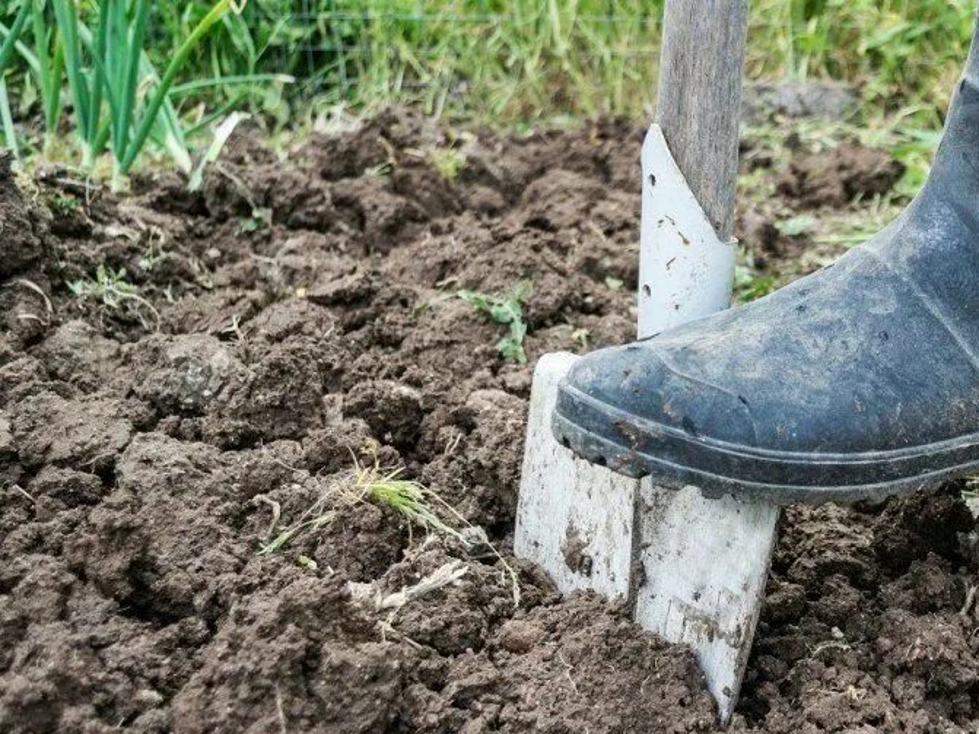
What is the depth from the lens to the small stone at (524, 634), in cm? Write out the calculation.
Edge pixels: (497, 635), (545, 635)
Real size parallel to the image plane ≈ 2.2 cm
Apparent size = 545 - 497 = 48 px
Focal length ≈ 3300 px
Depth = focal length · real size / apparent size = 3300 · 2.2 / 48 = 151.3 cm
